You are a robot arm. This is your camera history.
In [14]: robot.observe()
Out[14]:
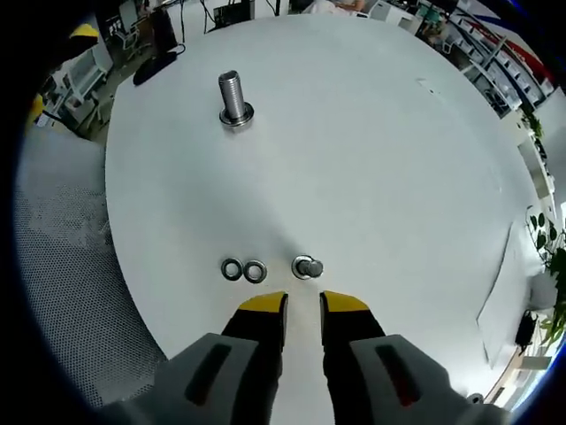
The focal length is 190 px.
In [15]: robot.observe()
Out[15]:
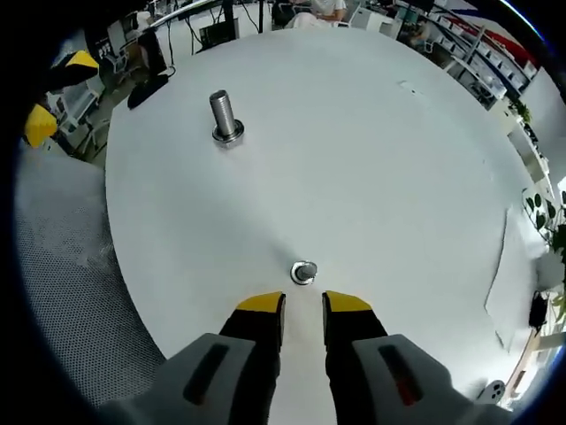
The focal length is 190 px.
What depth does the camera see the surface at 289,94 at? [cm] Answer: 24.4
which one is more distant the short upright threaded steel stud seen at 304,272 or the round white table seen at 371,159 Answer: round white table
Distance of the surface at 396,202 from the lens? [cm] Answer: 18.7
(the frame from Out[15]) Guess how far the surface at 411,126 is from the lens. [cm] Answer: 24.3
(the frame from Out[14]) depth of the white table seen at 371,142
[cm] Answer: 19.5
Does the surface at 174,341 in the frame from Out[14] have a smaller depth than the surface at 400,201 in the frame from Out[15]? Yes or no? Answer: Yes
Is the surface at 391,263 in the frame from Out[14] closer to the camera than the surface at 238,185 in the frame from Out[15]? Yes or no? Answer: Yes
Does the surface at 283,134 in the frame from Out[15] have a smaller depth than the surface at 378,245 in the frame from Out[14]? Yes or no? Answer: No
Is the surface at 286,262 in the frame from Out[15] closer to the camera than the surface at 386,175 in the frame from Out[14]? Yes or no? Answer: Yes
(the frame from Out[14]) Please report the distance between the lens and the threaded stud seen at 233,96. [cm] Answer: 14.2
